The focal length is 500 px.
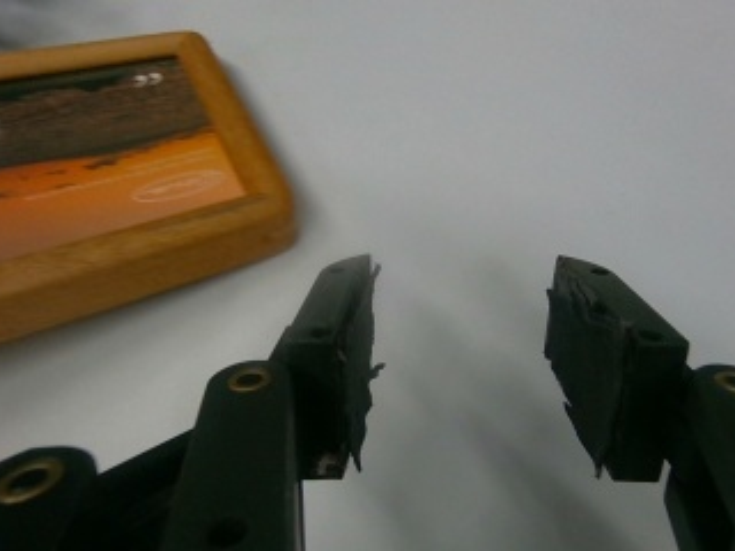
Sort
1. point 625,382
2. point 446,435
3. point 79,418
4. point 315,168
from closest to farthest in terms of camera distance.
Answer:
1. point 625,382
2. point 446,435
3. point 79,418
4. point 315,168

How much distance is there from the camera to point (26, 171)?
0.578ft

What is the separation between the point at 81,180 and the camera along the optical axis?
17.5 cm

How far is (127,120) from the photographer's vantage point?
0.194 m

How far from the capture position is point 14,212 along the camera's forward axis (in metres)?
0.165

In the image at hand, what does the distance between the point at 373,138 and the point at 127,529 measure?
0.558 feet

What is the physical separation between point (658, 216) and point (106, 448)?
0.195 m

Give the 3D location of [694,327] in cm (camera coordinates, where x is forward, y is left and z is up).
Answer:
(14.5, -10.1, -1.6)

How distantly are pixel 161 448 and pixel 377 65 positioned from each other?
203 mm

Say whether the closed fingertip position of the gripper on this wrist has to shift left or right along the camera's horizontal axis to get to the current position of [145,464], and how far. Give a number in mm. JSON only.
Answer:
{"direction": "left", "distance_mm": 48}

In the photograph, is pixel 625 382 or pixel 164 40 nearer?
pixel 625 382

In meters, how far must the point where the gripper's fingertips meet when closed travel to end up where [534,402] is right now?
0.053

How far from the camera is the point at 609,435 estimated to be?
0.072 meters

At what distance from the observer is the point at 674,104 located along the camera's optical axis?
191mm

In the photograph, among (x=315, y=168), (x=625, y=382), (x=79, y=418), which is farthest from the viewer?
(x=315, y=168)

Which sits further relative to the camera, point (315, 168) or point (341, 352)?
point (315, 168)

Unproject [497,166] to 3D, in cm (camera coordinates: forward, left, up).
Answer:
(18.9, -5.0, 4.2)

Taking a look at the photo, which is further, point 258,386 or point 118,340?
point 118,340

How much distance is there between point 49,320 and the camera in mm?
158

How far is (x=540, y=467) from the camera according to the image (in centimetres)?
13.4

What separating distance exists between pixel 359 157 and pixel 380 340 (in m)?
0.081

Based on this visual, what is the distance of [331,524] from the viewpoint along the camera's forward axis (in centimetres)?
13.6

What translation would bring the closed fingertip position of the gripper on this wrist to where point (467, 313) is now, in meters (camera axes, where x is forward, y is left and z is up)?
(0.050, -0.014, -0.006)

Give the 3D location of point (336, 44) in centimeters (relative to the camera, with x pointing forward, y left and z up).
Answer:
(24.2, 1.4, 11.1)

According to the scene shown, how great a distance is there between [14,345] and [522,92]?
8.44 inches

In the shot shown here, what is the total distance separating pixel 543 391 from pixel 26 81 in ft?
0.723

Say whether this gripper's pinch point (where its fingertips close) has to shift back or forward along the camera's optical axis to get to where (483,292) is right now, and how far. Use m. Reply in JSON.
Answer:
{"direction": "forward", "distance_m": 0.052}
